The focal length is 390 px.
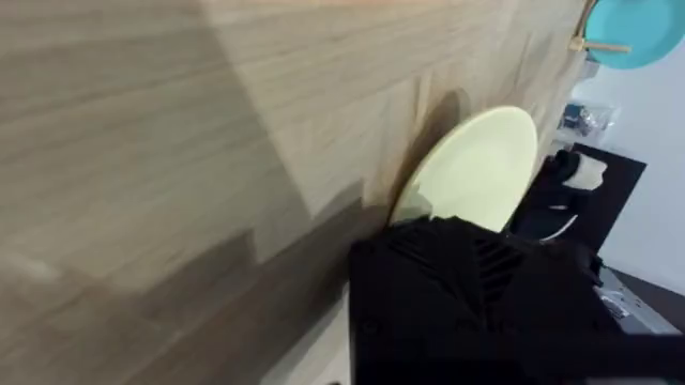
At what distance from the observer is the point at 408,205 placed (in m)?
0.184

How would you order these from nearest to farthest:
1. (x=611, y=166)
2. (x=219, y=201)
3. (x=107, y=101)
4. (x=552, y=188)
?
(x=107, y=101) < (x=219, y=201) < (x=552, y=188) < (x=611, y=166)

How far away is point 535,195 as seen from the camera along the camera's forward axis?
181.9 centimetres

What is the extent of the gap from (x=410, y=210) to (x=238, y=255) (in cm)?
10.4

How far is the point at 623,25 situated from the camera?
0.520 metres

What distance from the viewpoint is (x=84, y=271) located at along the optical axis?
2.68 inches

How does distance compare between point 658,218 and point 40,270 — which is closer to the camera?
point 40,270

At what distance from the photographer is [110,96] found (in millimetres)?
61

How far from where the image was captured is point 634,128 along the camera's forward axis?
2.405 m

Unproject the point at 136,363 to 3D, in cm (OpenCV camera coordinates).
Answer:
(-4.5, 3.7, 8.7)

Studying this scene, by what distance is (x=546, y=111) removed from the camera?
0.609 m

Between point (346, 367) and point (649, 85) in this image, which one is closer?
point (346, 367)

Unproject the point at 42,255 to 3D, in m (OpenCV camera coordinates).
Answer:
(-0.047, 0.009, 0.061)

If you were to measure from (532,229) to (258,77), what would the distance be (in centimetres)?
205.2

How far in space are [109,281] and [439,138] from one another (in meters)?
0.160

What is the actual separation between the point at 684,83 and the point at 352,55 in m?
2.989

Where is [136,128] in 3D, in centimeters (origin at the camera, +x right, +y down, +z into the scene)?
(-3.5, -1.2, 6.7)

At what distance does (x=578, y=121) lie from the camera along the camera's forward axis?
2.489 meters

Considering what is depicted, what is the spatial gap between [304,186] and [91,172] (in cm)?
6.1

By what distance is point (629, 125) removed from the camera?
2417 mm

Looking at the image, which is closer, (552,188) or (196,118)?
(196,118)

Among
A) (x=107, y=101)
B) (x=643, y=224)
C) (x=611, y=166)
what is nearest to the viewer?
(x=107, y=101)

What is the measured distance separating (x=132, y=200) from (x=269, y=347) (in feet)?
0.277
